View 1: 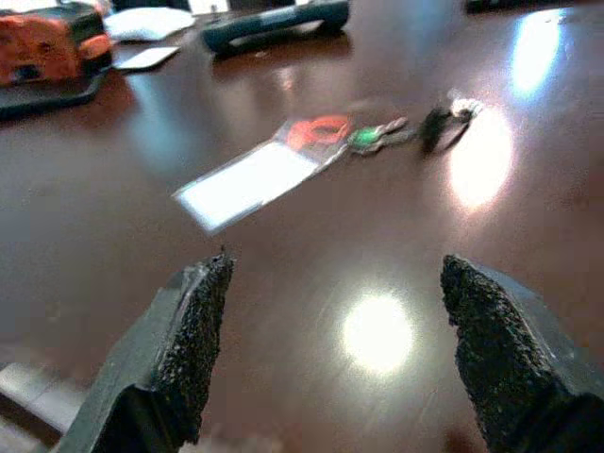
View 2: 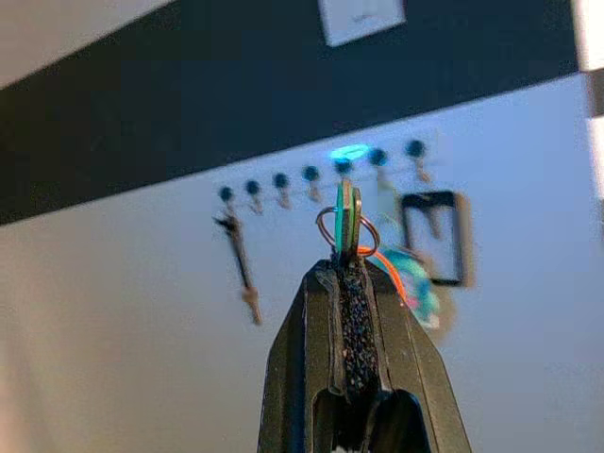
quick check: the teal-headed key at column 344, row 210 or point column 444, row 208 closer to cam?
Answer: The teal-headed key at column 344, row 210
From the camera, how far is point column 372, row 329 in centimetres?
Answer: 7.8 centimetres
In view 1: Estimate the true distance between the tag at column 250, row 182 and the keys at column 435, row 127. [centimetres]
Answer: 13.2 centimetres
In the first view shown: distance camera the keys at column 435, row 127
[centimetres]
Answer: 26.5 centimetres
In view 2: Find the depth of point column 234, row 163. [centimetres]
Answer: 48.0 centimetres
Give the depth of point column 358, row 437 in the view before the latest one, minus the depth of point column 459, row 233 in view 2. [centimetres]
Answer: -27.2 centimetres
